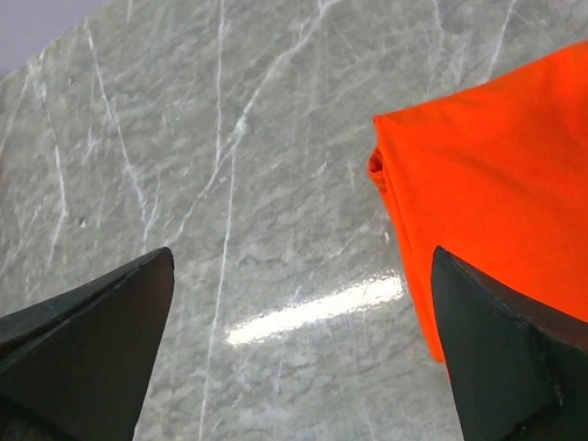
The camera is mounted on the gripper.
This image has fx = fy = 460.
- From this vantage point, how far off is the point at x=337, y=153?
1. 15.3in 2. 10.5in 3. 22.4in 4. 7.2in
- 1
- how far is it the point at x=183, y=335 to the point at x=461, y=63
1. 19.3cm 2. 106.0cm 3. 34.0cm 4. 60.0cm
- 3
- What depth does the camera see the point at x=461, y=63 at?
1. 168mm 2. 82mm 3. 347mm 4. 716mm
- 3
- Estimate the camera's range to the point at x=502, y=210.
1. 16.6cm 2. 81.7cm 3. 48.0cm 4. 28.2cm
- 4
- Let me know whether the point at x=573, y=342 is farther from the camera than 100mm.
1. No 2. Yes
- 1
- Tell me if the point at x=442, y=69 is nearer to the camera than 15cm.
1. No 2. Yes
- 1
